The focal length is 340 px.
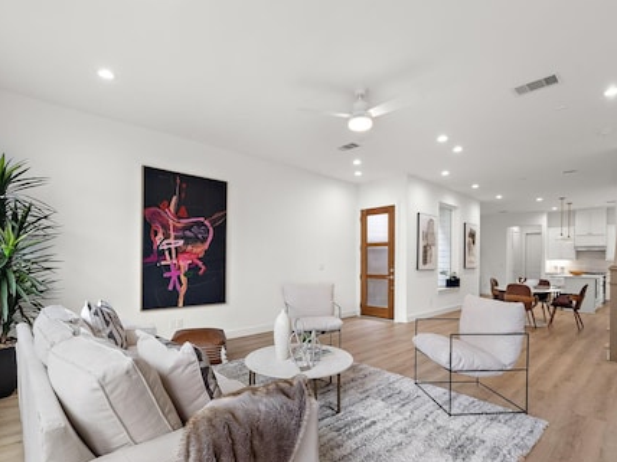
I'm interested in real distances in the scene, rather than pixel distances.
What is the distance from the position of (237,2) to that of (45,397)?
237cm

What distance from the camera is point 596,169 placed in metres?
5.84

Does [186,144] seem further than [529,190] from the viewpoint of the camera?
No

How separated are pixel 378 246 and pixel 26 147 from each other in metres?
5.42

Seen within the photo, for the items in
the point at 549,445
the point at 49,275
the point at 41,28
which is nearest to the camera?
the point at 549,445

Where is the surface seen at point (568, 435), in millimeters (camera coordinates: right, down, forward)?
(1815, 1431, 2197)

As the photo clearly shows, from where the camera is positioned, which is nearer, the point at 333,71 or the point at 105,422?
the point at 105,422

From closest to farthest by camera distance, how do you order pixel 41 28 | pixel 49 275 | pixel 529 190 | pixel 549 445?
pixel 549 445 < pixel 41 28 < pixel 49 275 < pixel 529 190

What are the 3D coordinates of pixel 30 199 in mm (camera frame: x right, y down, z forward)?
(-2800, -300, 3551)

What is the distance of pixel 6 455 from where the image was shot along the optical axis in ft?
6.80

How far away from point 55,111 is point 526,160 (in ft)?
21.0

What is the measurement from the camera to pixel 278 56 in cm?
284

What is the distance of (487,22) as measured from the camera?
7.83 feet

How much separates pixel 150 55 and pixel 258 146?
215 cm

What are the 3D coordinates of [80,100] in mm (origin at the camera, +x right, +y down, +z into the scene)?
(-2331, -1319, 3660)

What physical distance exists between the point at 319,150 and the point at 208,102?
6.05 feet

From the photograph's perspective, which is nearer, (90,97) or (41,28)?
(41,28)

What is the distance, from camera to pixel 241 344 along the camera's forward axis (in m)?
4.56

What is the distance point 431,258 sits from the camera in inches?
272

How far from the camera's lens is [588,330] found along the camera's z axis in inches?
214

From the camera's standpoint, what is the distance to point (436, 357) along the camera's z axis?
262 centimetres

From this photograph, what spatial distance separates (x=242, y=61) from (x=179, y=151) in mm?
2111

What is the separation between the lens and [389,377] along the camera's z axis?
10.7 ft
